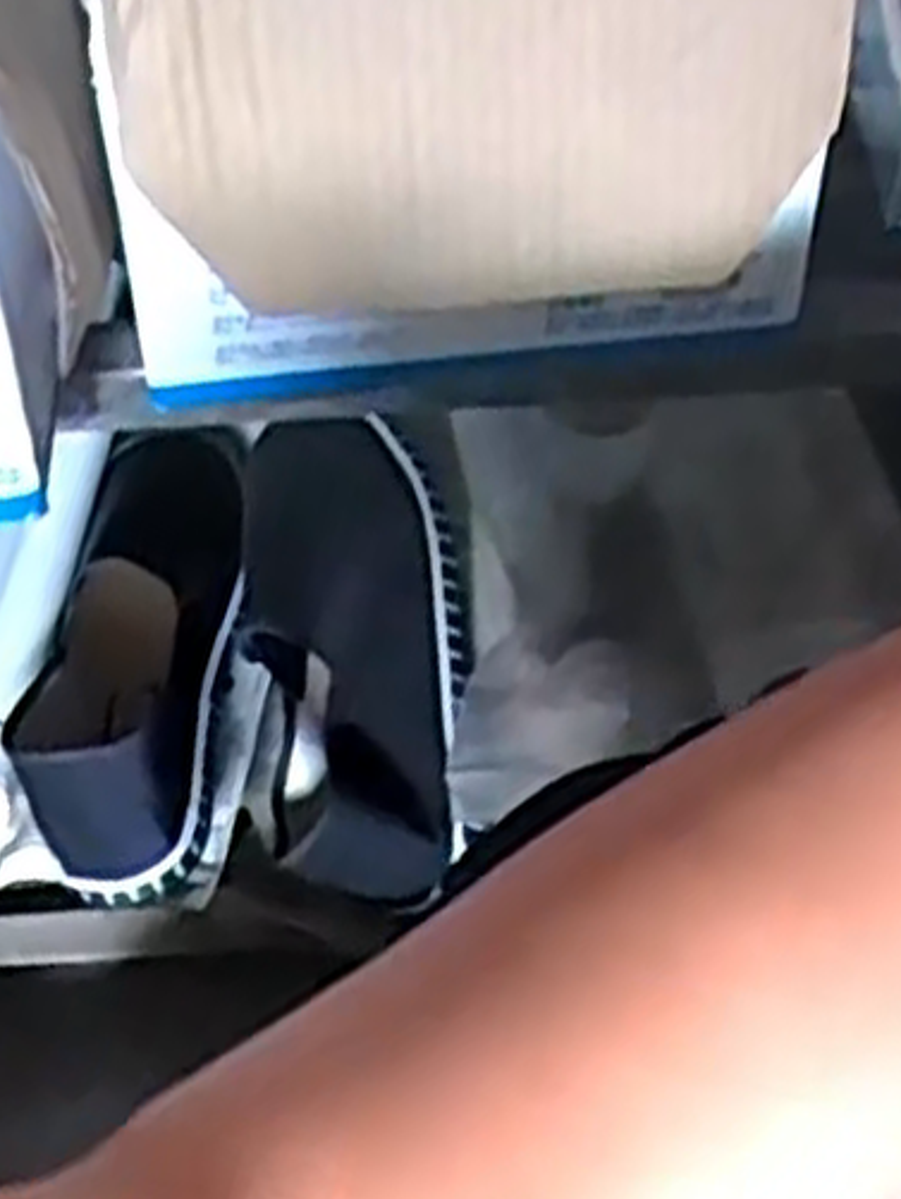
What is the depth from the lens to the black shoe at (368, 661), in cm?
84.3
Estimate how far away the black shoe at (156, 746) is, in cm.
85.3
